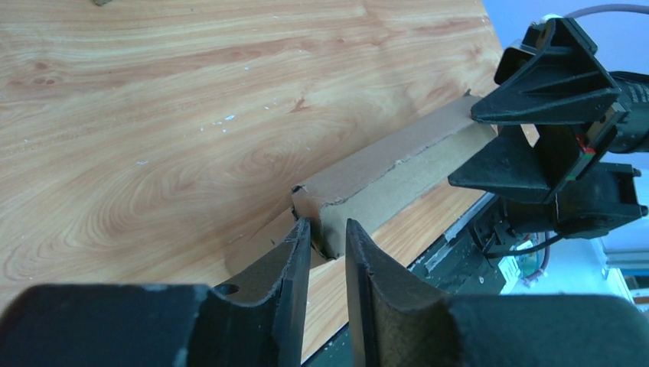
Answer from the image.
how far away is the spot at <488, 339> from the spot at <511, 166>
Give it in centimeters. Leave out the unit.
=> 27.2
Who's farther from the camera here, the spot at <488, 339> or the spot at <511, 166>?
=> spot at <511, 166>
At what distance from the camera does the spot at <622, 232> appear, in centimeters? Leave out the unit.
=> 66.5
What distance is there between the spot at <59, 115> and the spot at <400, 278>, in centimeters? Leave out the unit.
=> 24.6
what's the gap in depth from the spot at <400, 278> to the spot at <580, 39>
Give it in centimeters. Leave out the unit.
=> 14.8
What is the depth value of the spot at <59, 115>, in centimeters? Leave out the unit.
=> 21.5
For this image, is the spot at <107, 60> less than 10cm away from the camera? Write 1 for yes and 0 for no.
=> 0
